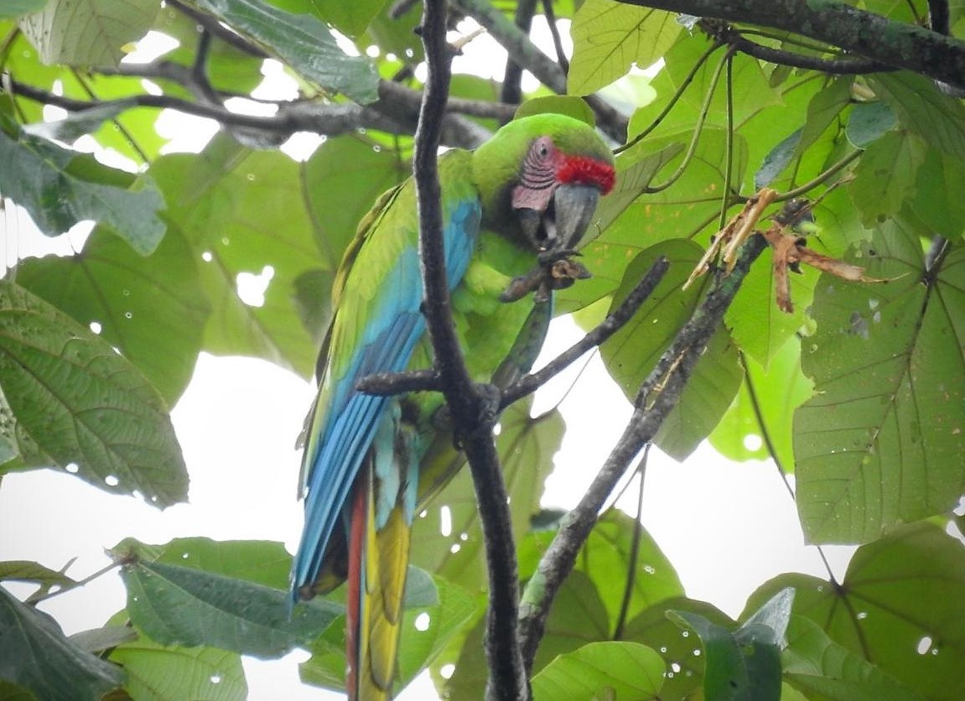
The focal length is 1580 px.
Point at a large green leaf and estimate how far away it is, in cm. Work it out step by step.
Pixel: (247, 242)
Opposite edges: (215, 140), (283, 366)
Apparent span = sqrt((283 - 215)^2 + (366 - 140)^2) = 236 px
Physical span: about 26.2 cm
Depth = focal length * physical span / apparent span = 1580 * 26.2 / 236 = 175.4 cm
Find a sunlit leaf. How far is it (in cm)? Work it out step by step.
Pixel: (132, 301)
Opposite edges: (32, 259), (199, 344)
Apparent span = sqrt((199 - 32)^2 + (344 - 259)^2) = 187 px
Physical span: about 18.9 cm
Depth = focal length * physical span / apparent span = 1580 * 18.9 / 187 = 159.7 cm
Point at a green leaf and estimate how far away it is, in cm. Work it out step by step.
Pixel: (219, 611)
Opposite edges: (128, 594), (327, 626)
Apparent span = sqrt((327 - 128)^2 + (626 - 594)^2) = 202 px
Physical span: about 16.6 cm
Depth = focal length * physical span / apparent span = 1580 * 16.6 / 202 = 129.8 cm
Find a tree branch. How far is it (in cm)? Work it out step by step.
Pixel: (630, 448)
Opposite edges: (522, 648), (754, 236)
Apparent span = sqrt((754 - 522)^2 + (648 - 236)^2) = 473 px
Physical span: about 38.9 cm
Depth = focal length * physical span / apparent span = 1580 * 38.9 / 473 = 129.9 cm
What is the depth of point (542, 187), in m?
1.563
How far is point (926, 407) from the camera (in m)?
1.404
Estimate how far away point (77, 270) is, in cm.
157.0
